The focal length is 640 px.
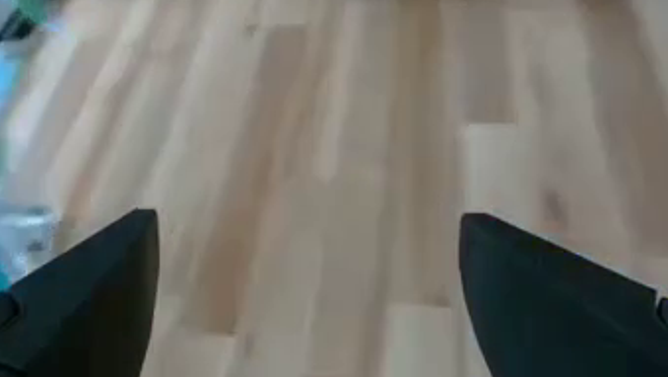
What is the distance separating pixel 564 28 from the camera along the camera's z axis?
51.2cm

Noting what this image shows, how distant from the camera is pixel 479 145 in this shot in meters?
0.449

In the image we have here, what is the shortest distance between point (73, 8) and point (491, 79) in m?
0.412

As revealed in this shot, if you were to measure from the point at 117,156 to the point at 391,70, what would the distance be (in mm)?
224

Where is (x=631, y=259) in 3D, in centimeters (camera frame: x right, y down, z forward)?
(16.6, 3.9, 38.7)

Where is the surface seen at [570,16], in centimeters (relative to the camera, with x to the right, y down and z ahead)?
(18.5, -13.6, 51.9)

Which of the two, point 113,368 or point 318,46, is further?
point 318,46

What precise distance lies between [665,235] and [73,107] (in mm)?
437

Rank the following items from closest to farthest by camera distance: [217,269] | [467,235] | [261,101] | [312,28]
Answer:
[467,235] < [217,269] < [261,101] < [312,28]

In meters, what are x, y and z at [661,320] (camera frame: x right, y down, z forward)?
(0.035, 0.014, 0.074)

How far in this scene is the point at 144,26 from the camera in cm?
57.8

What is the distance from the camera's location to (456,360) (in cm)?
36.0

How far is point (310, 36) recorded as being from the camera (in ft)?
1.773

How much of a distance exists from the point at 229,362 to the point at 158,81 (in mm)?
262

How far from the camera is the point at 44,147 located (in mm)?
490

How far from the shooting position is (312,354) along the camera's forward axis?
36.9 centimetres

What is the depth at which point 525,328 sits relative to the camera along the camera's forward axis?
0.297ft

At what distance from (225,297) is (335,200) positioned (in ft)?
0.320

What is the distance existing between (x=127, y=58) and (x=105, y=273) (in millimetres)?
514

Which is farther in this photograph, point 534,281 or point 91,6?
point 91,6

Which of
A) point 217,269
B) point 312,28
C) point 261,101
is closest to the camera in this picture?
point 217,269

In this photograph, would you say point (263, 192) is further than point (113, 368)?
Yes

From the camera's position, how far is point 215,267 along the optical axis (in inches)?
16.11
